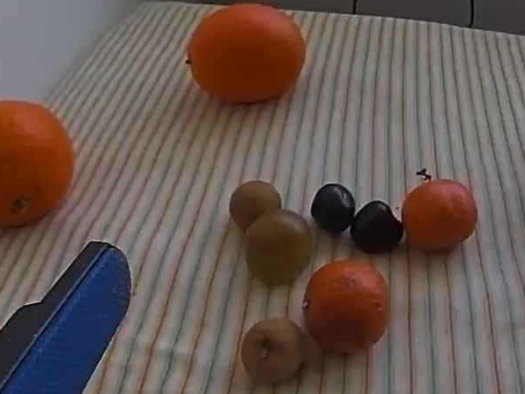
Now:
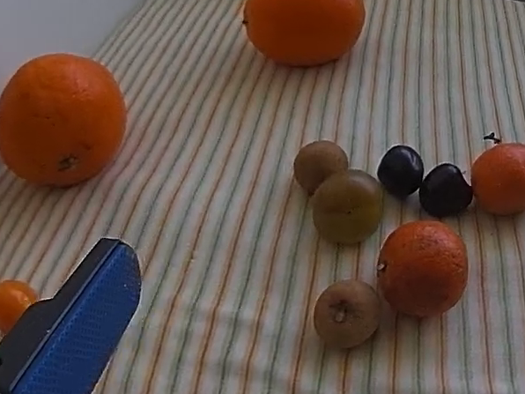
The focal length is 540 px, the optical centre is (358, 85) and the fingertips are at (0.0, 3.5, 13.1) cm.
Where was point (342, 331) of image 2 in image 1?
[268, 367]
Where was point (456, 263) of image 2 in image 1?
[376, 303]
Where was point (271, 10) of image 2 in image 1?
[213, 50]
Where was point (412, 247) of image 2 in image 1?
[332, 287]
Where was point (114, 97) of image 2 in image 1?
[62, 142]
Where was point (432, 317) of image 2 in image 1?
[357, 353]
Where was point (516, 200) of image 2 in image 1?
[445, 236]
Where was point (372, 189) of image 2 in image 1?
[300, 228]
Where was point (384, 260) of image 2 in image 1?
[308, 299]
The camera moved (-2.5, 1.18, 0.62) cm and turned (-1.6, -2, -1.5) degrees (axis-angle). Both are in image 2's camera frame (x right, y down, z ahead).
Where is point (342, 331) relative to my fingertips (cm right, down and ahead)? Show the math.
Match in image 1: (268, 367)
Lens distortion: too large to triangulate
Depth ≈ 17.9 cm
Right of the camera ≈ -0.6 cm
Down from the camera ≈ 8.8 cm
Offset = (right, down, depth) - fingertips = (-0.6, 8.8, 17.9) - (0.0, 3.5, 13.1) = (-0.6, 5.3, 4.8) cm
Is that point where the fingertips would close? no
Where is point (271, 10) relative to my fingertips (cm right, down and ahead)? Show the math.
Match in image 1: (213, 50)
Lens distortion: too large to triangulate
Depth ≈ 30.8 cm
Right of the camera ≈ -5.1 cm
Down from the camera ≈ -4.4 cm
Offset = (right, down, depth) - fingertips = (-5.1, -4.4, 30.8) - (0.0, 3.5, 13.1) = (-5.1, -7.9, 17.7) cm
Is that point where the fingertips would close? no
